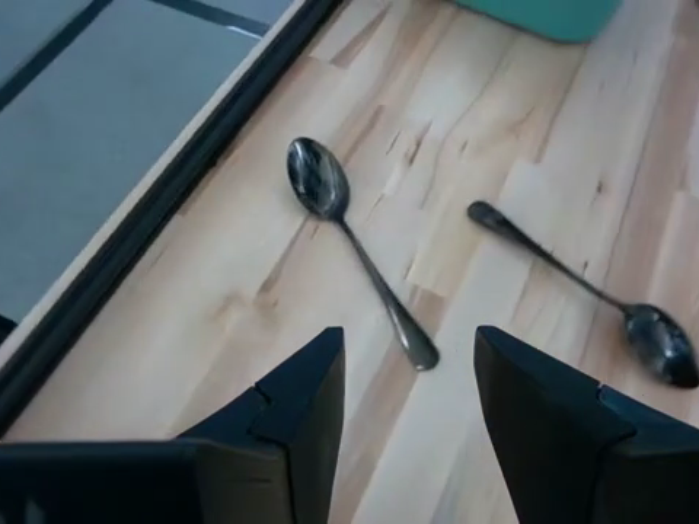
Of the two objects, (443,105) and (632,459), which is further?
(443,105)

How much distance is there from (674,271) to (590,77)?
20.2 centimetres

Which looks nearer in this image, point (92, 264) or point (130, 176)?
point (92, 264)

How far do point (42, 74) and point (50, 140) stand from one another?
0.968ft

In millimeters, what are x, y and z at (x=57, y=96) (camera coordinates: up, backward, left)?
(540, -1569, 952)

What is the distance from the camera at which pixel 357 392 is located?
318 millimetres

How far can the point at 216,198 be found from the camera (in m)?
0.388

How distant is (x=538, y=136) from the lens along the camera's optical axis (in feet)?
1.336

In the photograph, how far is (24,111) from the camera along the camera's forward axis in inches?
60.85

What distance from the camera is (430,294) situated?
347 mm

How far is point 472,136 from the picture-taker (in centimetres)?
40.9

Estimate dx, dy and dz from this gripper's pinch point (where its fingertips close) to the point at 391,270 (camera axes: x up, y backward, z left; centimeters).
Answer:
(1.4, -24.8, -1.7)

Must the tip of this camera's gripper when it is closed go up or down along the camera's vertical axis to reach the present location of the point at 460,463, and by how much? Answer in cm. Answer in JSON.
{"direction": "down", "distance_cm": 10.9}

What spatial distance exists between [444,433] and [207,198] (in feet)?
0.839

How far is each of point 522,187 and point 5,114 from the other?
5.746 ft

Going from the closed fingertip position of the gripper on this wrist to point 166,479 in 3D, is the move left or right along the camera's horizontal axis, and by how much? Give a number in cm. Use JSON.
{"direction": "left", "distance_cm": 2.8}

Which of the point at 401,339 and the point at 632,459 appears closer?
the point at 632,459

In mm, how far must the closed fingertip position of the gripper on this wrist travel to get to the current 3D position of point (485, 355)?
18

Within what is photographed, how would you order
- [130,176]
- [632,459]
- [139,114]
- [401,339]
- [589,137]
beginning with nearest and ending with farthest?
[632,459] < [401,339] < [589,137] < [130,176] < [139,114]

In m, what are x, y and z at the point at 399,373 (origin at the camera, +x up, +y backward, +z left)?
(-0.077, -0.323, -0.035)

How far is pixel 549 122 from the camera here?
413 mm

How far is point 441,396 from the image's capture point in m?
0.315

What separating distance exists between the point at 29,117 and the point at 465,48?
1586mm

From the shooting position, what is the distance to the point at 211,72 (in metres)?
1.584

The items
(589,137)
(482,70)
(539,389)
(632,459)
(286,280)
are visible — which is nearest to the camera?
(632,459)

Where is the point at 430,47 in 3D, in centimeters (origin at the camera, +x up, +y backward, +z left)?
(20.9, -45.7, -7.9)

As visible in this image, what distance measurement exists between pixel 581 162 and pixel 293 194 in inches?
9.67
